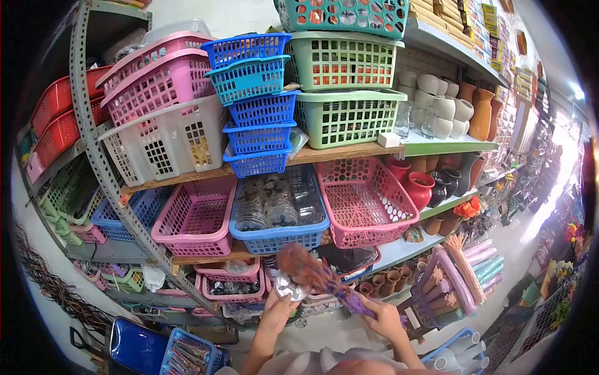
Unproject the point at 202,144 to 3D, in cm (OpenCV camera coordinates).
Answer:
(-21.6, -8.8, 36.1)

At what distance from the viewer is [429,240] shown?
40.79 inches

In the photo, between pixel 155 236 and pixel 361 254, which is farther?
pixel 361 254

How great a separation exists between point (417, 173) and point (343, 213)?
0.376m

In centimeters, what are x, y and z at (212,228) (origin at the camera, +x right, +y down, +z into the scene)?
(-38.2, 17.6, 71.9)

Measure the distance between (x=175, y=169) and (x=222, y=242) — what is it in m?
0.294

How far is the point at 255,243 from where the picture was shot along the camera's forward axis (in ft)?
1.932

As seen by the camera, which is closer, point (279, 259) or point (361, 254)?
point (279, 259)

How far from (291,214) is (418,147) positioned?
51.2cm

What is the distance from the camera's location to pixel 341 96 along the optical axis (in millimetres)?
359

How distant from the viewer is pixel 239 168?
13.80 inches

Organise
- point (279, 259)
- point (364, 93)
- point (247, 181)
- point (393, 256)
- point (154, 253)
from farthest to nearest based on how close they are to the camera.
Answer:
point (393, 256) > point (247, 181) > point (154, 253) > point (279, 259) > point (364, 93)

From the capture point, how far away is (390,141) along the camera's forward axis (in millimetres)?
457

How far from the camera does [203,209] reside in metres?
0.808

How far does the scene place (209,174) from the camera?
0.406m

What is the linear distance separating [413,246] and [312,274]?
93.8cm

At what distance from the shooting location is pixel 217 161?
1.275 feet

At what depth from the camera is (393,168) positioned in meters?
0.763

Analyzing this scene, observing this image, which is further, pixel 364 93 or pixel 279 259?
pixel 279 259

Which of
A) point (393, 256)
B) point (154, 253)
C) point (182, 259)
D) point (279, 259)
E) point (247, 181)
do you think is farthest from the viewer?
point (393, 256)

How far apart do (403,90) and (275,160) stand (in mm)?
753

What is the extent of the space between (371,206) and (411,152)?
298 millimetres

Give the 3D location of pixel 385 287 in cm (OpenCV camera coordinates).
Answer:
(60.5, 74.5, 117.3)
